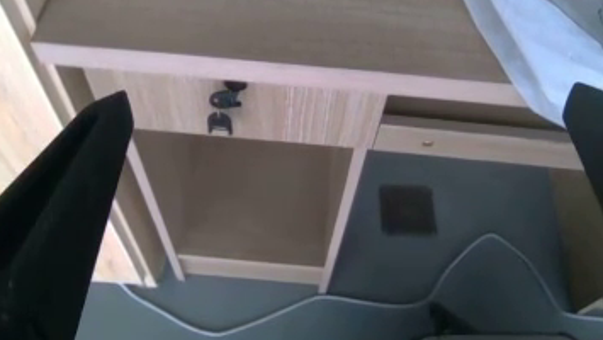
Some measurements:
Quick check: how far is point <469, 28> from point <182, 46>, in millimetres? 257 mm
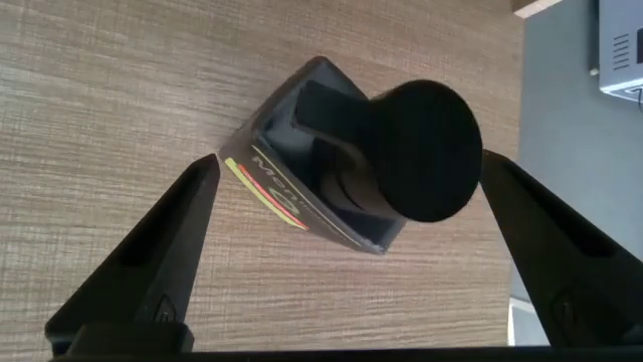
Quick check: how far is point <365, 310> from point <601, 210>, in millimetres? 2044 mm
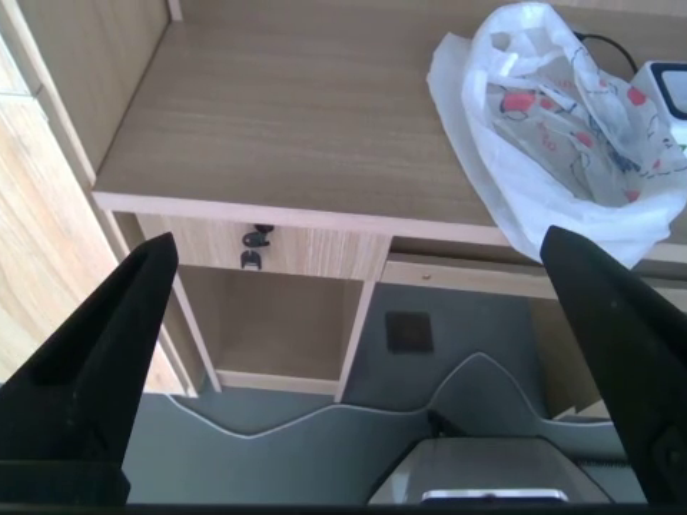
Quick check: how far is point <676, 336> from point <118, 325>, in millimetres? 107 mm
